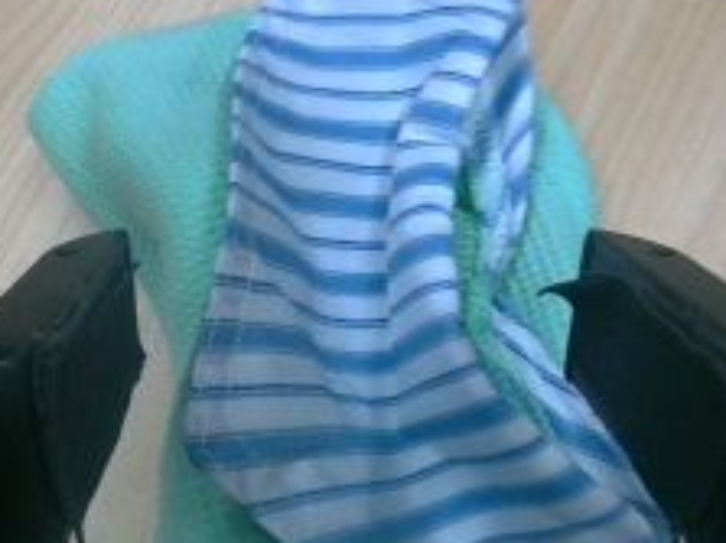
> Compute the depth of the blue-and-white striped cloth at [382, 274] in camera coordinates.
13.1 centimeters or so.
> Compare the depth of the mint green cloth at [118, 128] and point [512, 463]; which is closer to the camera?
Point [512, 463] is closer to the camera.
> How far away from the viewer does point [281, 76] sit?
Maybe 13.8 centimeters.
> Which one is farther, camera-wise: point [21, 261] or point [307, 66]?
Point [21, 261].
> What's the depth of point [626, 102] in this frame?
I'd say 18.6 centimeters.
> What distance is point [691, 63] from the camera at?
19.0 centimeters or so.
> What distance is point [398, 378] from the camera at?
Depth: 12.5 centimeters.
